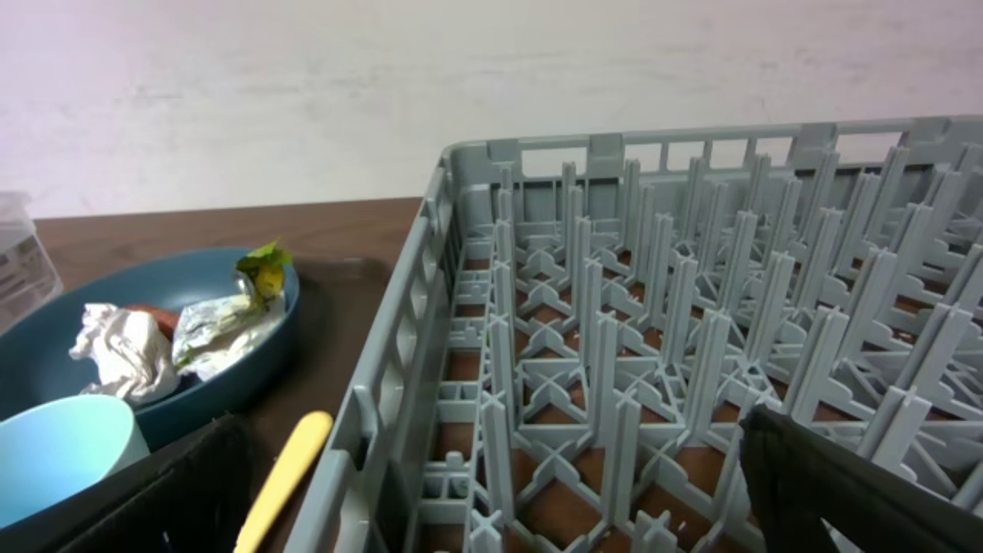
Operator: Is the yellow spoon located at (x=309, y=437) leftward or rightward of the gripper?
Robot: left
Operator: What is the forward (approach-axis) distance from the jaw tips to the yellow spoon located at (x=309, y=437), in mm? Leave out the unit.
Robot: 157
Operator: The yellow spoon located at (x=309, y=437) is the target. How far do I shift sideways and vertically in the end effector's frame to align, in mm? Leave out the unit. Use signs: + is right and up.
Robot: -107, -141
